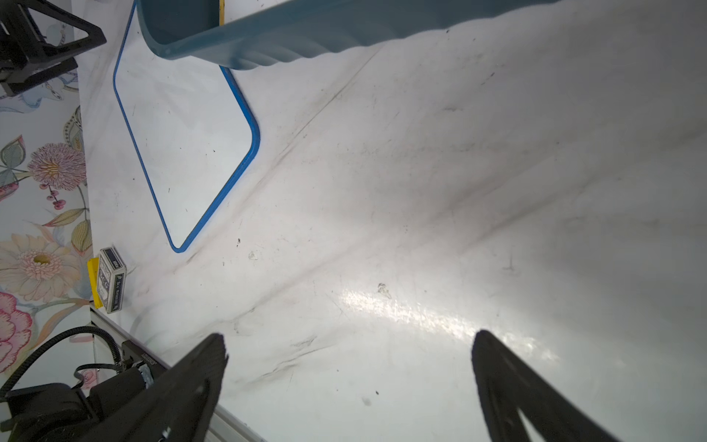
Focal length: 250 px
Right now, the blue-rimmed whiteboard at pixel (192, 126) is 29.9 centimetres from the gripper tips.
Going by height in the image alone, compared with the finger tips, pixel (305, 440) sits lower.
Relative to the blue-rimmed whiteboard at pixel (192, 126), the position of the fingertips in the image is lower.
